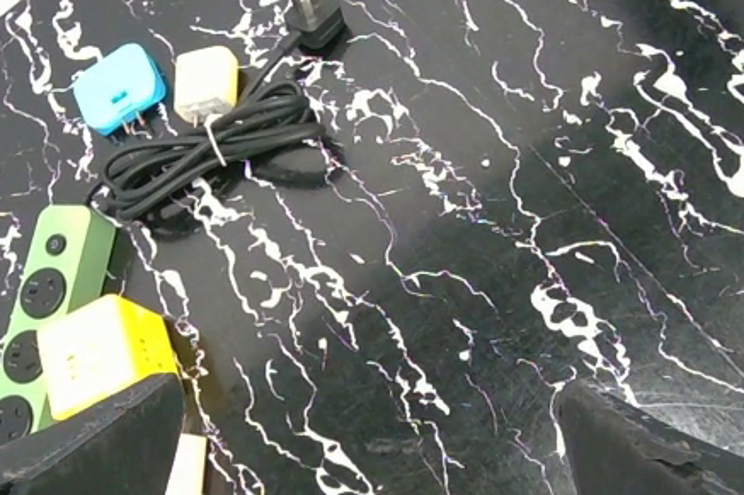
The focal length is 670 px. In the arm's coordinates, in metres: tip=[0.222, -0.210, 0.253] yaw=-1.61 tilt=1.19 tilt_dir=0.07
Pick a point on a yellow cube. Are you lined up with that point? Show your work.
Yellow cube: pixel (111, 344)
Going straight down, the gripper lands at: (485, 474)
Error right in the image ≈ -0.211 m
Error up in the image ≈ 0.072 m
Image right, in the arm's axes = (cos(yaw), sin(yaw)) = (cos(-1.61), sin(-1.61)) = (-0.039, -0.999)
Image up, in the arm's axes = (-sin(yaw), cos(yaw)) = (0.999, -0.039)
Move = error right × image right + error up × image up = -0.211 × (-0.039, -0.999) + 0.072 × (0.999, -0.039) = (0.080, 0.208) m
Target = tip + move = (0.222, -0.210) + (0.080, 0.208) = (0.302, -0.002) m
Distance to move = √(0.080² + 0.208²) = 0.223 m
Lined up (within 0.02 m)? 0.223 ≥ 0.02, so no
